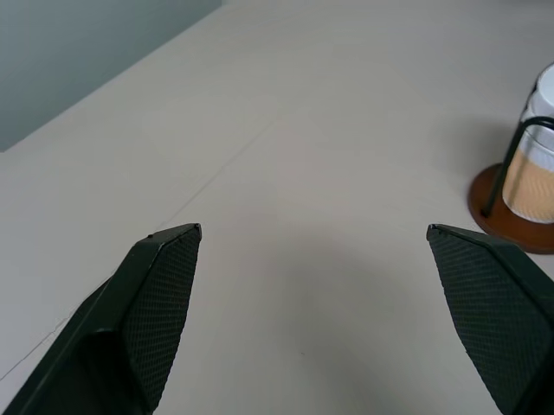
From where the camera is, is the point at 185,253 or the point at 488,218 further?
the point at 488,218

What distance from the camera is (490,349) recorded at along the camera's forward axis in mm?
73

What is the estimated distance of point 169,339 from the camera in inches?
3.00

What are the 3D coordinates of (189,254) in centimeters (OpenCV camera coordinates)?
(-2.4, 1.3, 9.4)

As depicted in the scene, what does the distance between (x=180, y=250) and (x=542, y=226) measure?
35.1cm

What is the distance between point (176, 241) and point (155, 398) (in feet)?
0.11

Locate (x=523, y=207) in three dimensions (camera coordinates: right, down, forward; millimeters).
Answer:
(225, -1, 308)

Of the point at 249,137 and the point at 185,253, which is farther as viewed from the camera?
the point at 249,137

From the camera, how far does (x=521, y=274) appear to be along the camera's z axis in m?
0.07

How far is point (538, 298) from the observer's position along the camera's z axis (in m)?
0.06

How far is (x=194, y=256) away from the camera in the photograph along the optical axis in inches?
3.87

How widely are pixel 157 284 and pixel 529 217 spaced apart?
0.35 m

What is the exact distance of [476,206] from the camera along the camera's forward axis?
0.34 metres

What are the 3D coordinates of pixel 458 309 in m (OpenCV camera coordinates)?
(0.047, 0.026, 0.087)

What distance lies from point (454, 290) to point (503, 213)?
0.29 metres

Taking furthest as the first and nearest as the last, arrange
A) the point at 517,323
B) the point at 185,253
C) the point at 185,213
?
the point at 185,213 → the point at 185,253 → the point at 517,323

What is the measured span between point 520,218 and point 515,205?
1.7cm

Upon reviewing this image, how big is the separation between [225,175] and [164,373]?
1.307 ft

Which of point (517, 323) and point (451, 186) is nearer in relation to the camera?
point (517, 323)

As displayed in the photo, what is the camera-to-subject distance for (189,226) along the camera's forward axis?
0.10 meters

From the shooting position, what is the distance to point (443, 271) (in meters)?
0.10

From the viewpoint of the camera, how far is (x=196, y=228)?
0.10 meters

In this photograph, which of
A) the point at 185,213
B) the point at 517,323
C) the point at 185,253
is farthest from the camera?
the point at 185,213
